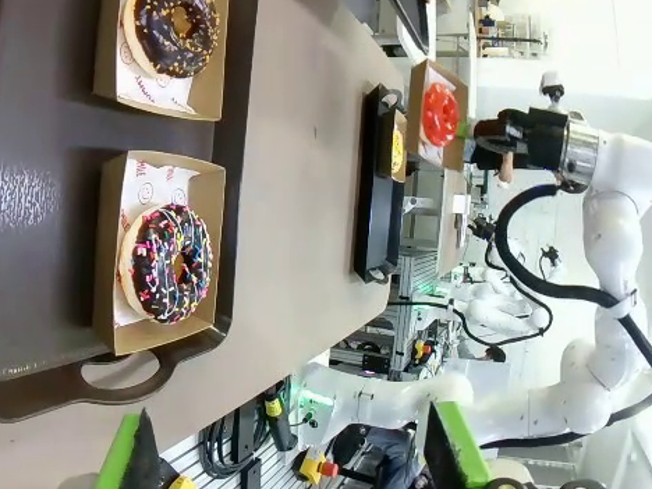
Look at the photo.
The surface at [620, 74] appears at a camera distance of 4035 millimeters.
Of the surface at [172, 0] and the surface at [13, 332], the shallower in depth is the surface at [13, 332].
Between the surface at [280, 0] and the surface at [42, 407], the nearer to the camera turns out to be the surface at [42, 407].
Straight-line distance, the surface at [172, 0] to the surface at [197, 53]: 48 millimeters.
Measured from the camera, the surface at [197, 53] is 364 millimeters away.
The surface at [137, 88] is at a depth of 355 millimeters.
